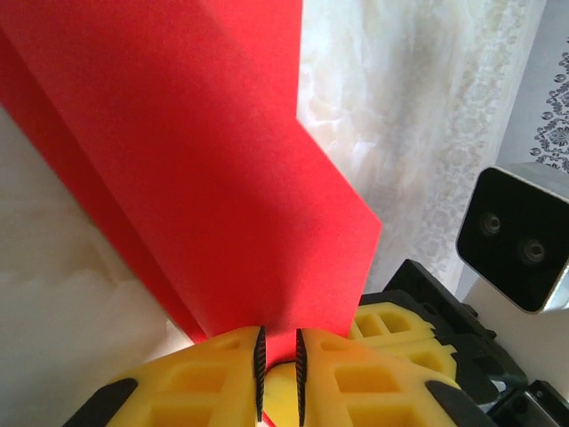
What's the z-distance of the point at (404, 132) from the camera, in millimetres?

Its depth is about 189mm.

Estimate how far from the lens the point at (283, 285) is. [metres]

About 0.092m.

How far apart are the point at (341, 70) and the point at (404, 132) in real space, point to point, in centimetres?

Estimated: 8.0cm.

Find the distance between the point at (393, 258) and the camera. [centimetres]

Its depth is about 23.6cm.

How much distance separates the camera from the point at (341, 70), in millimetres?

It's roughly 123mm from the lens.

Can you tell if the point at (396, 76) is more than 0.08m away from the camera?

yes

